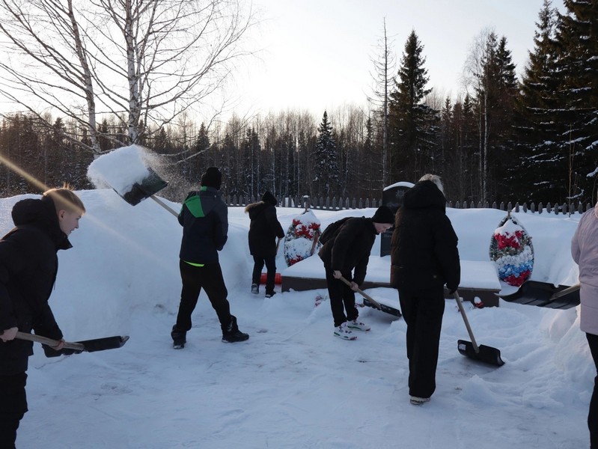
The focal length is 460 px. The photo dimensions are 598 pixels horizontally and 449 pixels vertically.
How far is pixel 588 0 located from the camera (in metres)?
22.2

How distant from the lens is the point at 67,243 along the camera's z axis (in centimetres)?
266

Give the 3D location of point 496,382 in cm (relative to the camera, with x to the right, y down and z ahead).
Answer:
(167, 134, 391)

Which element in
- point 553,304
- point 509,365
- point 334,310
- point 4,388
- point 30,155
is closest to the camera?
point 4,388

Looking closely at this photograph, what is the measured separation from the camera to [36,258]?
7.74ft

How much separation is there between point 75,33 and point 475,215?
8864mm

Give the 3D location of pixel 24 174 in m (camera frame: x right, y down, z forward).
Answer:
(-5.22, -0.95, 8.80)

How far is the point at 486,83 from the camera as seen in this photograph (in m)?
26.0

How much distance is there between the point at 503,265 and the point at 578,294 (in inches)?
209

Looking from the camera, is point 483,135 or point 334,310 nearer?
point 334,310

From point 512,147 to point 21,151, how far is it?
124ft

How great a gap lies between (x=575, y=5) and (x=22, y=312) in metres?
27.3

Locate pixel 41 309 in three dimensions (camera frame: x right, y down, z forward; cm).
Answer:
(-141, 46, 253)

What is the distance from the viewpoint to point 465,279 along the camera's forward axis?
21.6 feet

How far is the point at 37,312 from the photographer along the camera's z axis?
249 cm

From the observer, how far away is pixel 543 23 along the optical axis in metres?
27.3

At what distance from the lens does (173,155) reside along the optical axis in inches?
344

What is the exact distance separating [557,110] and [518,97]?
3328 mm

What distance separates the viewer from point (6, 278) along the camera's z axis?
223 centimetres

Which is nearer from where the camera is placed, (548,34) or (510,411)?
(510,411)

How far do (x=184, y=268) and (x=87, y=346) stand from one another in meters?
1.62

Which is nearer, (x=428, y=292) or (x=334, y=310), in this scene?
(x=428, y=292)

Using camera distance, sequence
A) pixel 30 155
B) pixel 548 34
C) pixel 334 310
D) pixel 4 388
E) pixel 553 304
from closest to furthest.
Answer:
pixel 4 388, pixel 553 304, pixel 334 310, pixel 548 34, pixel 30 155
